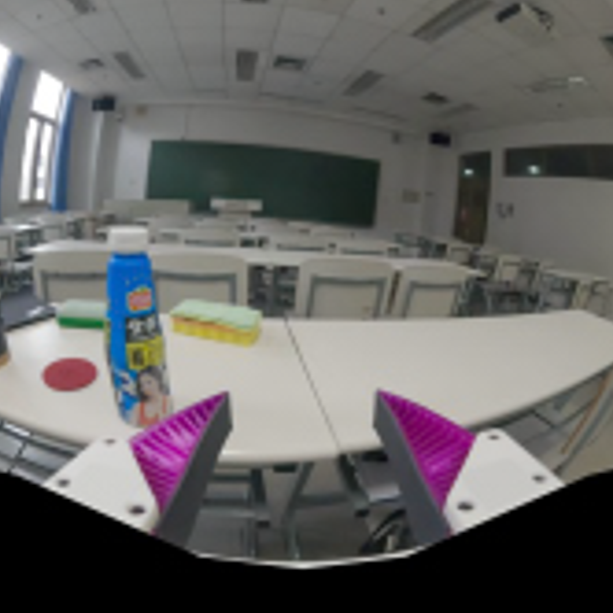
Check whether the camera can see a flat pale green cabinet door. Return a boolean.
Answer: False
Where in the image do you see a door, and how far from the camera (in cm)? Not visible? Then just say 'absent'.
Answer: (x=474, y=197), 537 cm
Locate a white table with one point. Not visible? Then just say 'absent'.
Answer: (x=334, y=363)
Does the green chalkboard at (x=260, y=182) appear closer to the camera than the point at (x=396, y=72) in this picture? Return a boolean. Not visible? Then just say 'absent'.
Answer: False.
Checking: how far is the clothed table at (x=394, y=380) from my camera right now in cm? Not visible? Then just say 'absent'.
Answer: absent
